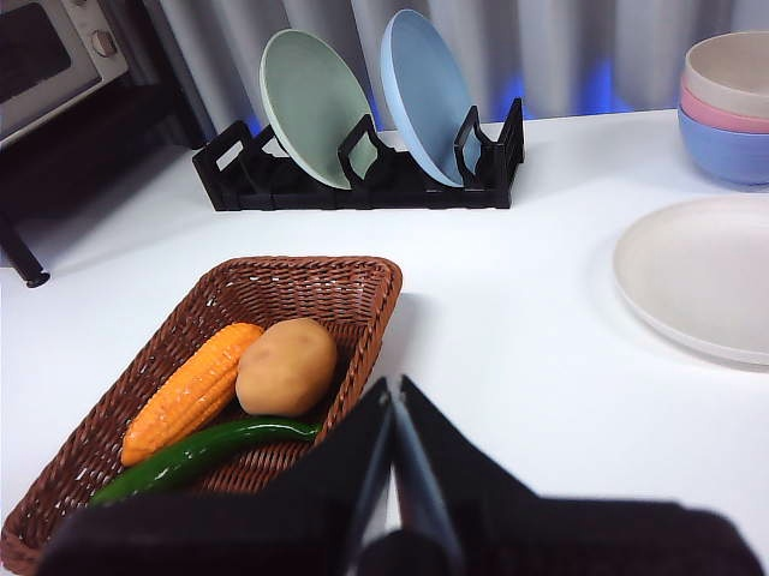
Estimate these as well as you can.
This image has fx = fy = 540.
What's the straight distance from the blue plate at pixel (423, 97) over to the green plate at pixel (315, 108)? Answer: Approx. 141 millimetres
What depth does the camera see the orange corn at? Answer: Approx. 398 millimetres
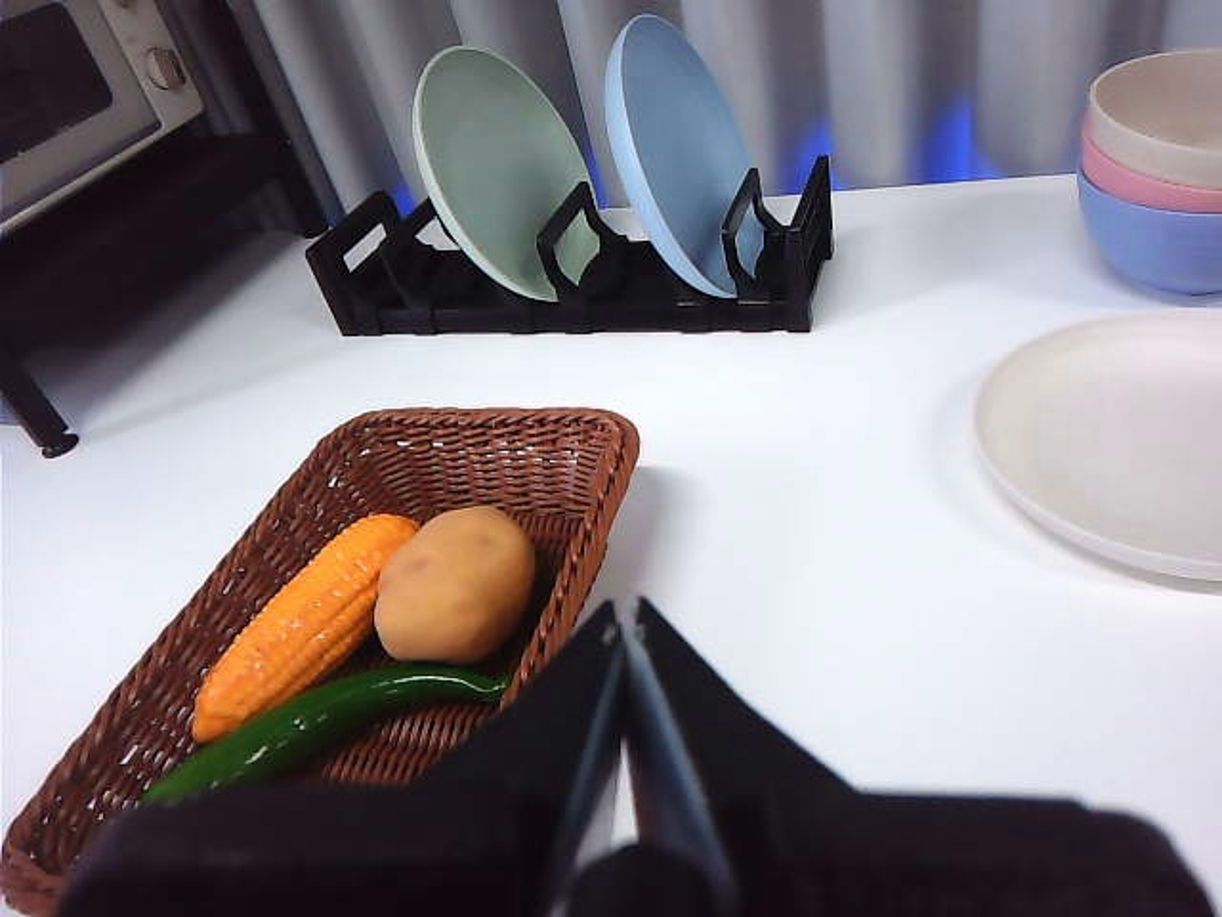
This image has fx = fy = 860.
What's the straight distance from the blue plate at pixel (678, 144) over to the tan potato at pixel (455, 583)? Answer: Approx. 391 millimetres
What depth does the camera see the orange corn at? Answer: Approx. 397 millimetres
